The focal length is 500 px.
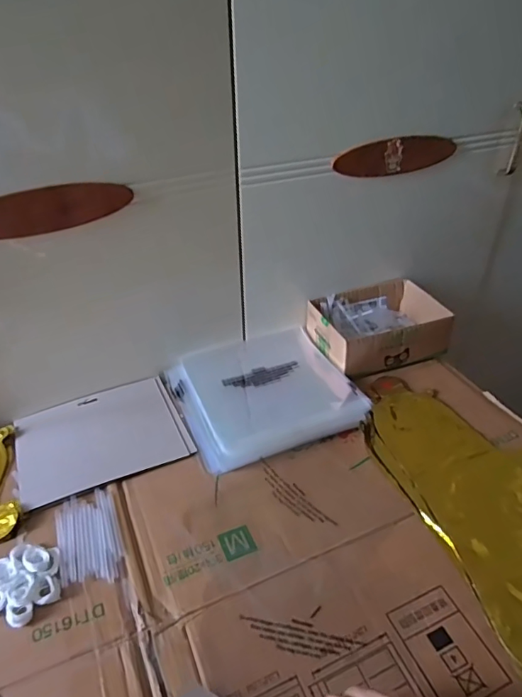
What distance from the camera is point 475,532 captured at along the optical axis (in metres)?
0.532

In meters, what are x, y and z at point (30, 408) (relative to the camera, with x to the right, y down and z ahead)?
(-0.314, 0.081, 0.680)

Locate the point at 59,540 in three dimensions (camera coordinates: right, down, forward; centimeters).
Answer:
(-21.0, 20.0, 52.1)

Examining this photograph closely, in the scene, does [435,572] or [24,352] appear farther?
[24,352]

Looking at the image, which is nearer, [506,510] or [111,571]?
[111,571]

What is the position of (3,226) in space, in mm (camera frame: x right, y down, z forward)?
(-272, -129, 528)

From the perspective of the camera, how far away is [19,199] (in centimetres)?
52.2

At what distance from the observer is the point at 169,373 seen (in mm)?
728

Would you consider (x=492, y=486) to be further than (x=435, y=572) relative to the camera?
Yes

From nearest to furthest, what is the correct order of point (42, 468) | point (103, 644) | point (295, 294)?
point (103, 644), point (42, 468), point (295, 294)

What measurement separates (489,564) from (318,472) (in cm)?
19.9

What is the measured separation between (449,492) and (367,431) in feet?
0.401

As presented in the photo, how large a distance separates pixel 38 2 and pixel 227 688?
796 mm

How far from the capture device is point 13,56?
0.641 m

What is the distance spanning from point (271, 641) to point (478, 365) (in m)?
1.077

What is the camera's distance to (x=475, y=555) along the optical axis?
515 millimetres

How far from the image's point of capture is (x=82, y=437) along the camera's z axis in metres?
0.653

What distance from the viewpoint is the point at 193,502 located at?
566mm

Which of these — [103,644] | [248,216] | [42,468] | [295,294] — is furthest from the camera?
[295,294]

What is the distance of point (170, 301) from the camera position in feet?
2.342

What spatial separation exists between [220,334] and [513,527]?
450mm

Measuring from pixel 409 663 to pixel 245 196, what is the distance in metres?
0.577

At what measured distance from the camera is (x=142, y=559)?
0.511 m
